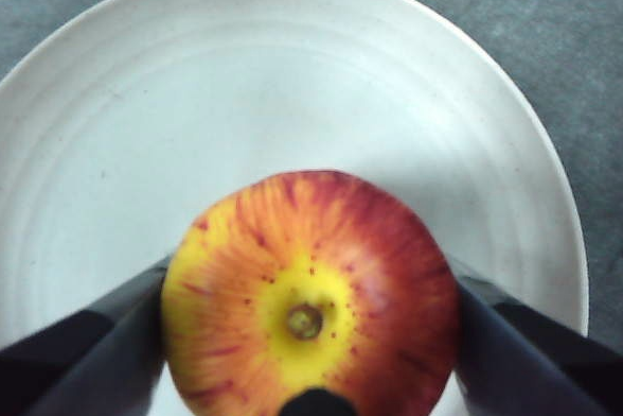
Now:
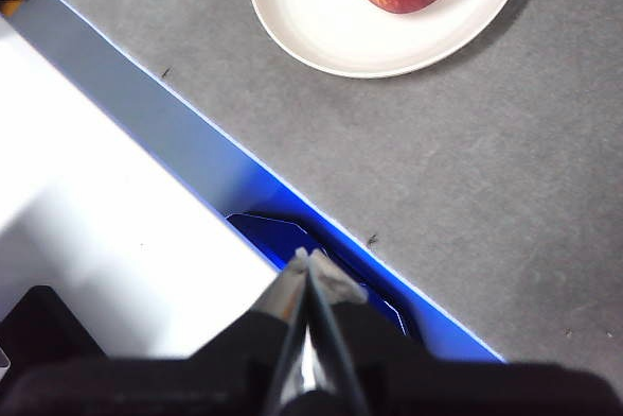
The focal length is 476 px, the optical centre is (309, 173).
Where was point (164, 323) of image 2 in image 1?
out of view
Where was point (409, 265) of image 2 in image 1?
out of view
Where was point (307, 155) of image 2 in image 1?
out of view
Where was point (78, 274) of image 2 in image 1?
out of view
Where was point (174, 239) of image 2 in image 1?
out of view
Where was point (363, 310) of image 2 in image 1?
on the gripper
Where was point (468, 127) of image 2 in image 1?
out of view
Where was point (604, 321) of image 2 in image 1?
out of view
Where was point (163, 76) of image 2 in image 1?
out of view
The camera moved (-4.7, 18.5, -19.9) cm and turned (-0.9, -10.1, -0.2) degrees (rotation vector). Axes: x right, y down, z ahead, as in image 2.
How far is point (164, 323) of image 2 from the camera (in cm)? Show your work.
Same point in image 1: out of view, so can't triangulate
Estimated depth ~ 34.8 cm
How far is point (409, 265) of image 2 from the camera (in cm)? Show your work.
Same point in image 1: out of view, so can't triangulate
Estimated depth ~ 31.2 cm
